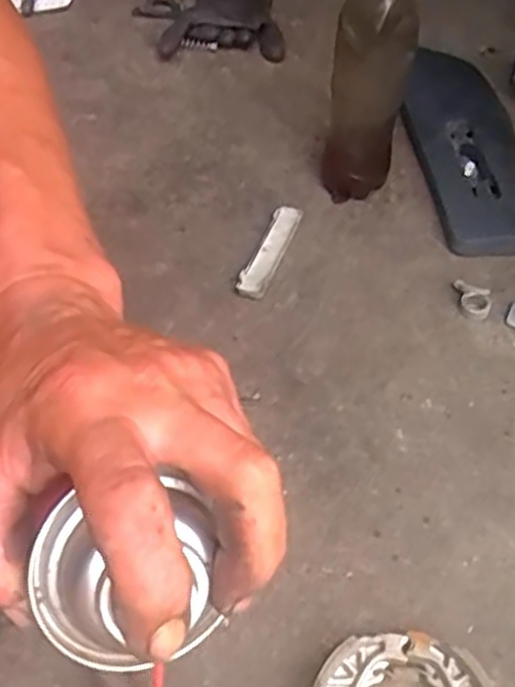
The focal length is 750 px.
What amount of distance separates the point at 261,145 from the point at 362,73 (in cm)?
19.8

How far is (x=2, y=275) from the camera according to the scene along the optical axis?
284 mm

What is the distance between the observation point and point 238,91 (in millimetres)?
836

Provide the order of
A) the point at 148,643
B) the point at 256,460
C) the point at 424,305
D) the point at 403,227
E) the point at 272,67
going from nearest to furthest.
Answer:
the point at 148,643 → the point at 256,460 → the point at 424,305 → the point at 403,227 → the point at 272,67

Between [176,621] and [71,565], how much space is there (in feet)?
0.146

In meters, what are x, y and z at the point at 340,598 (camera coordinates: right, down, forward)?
(0.050, 0.152, 0.467)

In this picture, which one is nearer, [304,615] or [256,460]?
[256,460]

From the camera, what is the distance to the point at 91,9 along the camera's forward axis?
36.56 inches

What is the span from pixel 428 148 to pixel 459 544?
402 mm

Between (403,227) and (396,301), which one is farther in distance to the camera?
(403,227)

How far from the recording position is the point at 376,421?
551mm

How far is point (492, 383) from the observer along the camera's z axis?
566 mm

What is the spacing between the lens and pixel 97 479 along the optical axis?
7.91 inches

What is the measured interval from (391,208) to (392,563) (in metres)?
0.348

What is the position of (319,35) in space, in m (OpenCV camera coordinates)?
(0.078, -0.387, 0.919)

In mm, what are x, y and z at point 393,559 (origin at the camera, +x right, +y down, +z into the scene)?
(86, 135, 485)

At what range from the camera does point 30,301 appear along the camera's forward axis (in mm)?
272

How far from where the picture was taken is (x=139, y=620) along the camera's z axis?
0.196 m

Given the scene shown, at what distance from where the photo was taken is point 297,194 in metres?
0.714

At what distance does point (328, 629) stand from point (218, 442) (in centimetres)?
27.3

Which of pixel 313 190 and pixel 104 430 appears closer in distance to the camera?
pixel 104 430

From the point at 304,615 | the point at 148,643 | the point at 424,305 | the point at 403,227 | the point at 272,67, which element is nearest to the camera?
the point at 148,643

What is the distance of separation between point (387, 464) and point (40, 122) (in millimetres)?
329
